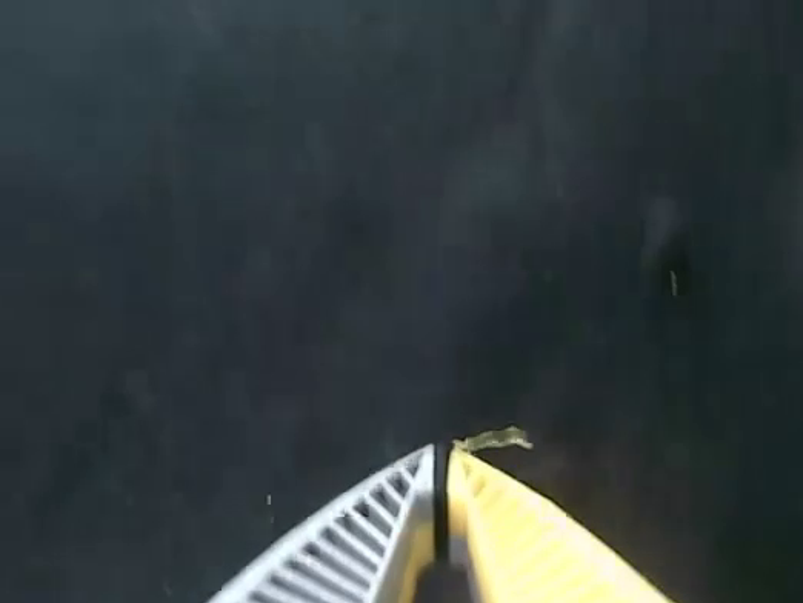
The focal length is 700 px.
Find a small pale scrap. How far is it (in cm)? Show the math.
Location: (494, 442)
Edges: (454, 442), (528, 437)
Span in the image = √((528 - 454)² + (442 - 437)²) = 74 px
Actual span ≈ 1.8 cm
Depth = focal length · actual span / span in the image = 700 · 1.8 / 74 = 17.0 cm
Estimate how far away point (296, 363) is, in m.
0.191
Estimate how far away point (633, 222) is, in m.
0.189
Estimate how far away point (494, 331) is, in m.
0.183
